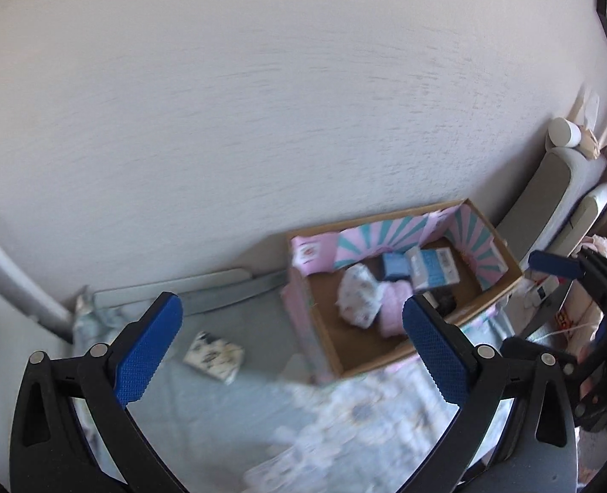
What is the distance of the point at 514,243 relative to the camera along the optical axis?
18.52 inches

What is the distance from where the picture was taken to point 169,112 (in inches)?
7.29

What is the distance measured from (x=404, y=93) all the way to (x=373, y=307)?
0.865ft

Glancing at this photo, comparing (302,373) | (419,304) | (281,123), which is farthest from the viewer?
(302,373)

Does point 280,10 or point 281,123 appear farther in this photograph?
point 281,123

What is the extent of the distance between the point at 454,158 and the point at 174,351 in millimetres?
473

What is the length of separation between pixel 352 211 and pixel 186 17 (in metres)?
0.29

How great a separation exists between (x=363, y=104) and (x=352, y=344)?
11.45 inches

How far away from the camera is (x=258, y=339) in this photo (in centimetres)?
33.3

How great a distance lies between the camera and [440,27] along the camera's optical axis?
17.1cm

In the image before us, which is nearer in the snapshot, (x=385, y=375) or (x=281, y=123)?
(x=281, y=123)

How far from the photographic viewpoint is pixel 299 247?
333 mm

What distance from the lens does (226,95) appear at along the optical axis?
0.628 ft

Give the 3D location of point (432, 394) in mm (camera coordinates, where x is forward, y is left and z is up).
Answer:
(293, -180, -208)

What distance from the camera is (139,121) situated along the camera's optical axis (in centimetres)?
17.8

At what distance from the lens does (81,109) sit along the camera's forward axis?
14.3 cm

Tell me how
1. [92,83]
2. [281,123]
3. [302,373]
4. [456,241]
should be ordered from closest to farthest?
[92,83] → [281,123] → [302,373] → [456,241]

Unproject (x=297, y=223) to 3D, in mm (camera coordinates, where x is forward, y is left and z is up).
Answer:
(331, 7, 29)

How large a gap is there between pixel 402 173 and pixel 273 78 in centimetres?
20.9

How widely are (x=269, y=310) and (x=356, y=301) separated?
0.12m

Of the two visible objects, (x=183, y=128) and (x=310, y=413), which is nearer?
(x=183, y=128)

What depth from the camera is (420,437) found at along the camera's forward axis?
0.834ft

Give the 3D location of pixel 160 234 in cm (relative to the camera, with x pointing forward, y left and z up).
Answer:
(28.0, 16.8, 1.2)
